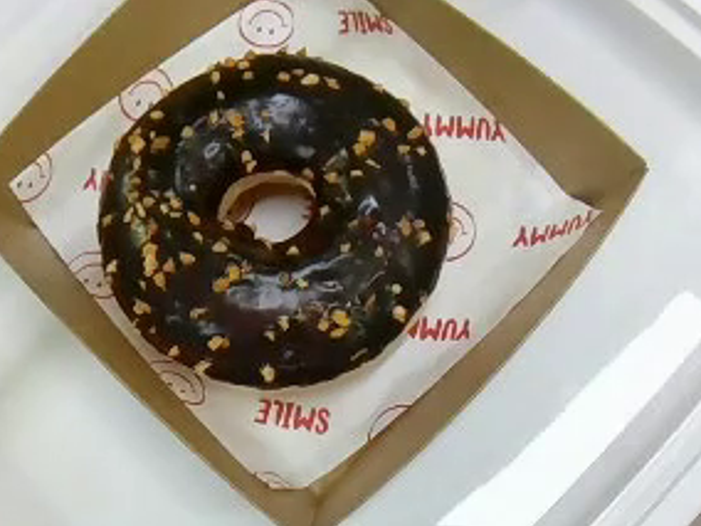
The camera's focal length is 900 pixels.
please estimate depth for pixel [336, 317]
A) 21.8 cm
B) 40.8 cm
A
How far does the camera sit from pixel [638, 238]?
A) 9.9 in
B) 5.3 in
A
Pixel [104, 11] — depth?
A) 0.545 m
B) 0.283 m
B
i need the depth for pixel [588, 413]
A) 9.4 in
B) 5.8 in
A
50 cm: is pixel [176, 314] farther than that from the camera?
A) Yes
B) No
B
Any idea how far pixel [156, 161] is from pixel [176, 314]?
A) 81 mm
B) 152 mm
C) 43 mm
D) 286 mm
C
